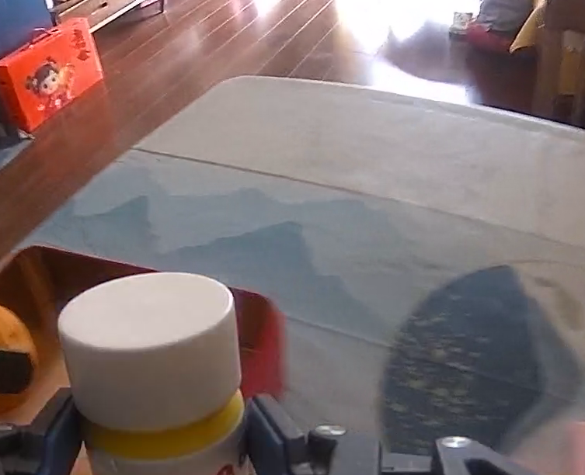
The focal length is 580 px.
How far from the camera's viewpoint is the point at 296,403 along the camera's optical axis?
0.330 m

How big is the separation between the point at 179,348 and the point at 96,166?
1932 millimetres

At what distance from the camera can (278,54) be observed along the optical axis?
2.584 meters

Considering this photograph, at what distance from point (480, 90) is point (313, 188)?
2.006m

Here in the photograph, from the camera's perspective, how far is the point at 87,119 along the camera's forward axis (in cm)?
217.5

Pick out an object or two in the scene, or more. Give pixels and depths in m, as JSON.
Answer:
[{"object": "white-capped bottle", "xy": [171, 438], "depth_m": 0.107}]

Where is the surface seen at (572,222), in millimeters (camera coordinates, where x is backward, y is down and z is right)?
(-442, -15, 235)

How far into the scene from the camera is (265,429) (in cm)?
11.4

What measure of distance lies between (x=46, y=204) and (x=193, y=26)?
1.606 meters

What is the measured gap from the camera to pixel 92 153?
6.509ft

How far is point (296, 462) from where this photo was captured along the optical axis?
0.329 ft

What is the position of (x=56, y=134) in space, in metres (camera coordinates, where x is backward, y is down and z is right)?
(-2.096, -0.412, -0.903)

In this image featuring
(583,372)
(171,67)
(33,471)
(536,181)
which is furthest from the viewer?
(171,67)

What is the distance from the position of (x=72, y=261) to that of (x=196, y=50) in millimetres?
2522

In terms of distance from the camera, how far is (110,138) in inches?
80.97

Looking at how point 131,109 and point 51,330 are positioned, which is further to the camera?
point 131,109

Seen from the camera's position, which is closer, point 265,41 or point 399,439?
point 399,439

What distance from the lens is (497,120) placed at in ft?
1.842
